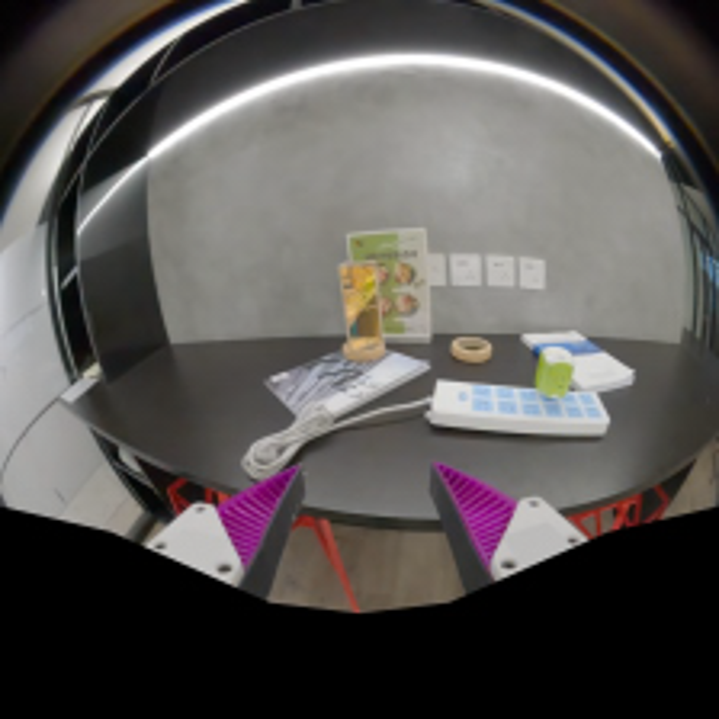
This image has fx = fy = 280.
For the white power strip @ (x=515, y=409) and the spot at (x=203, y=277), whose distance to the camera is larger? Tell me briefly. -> The spot at (x=203, y=277) is more distant.
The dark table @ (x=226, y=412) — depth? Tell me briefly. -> That's 0.525 m.
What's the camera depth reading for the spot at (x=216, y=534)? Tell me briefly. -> Roughly 0.076 m from the viewpoint.
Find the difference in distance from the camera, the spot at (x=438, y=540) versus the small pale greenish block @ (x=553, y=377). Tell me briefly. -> Looks like 0.738 m.
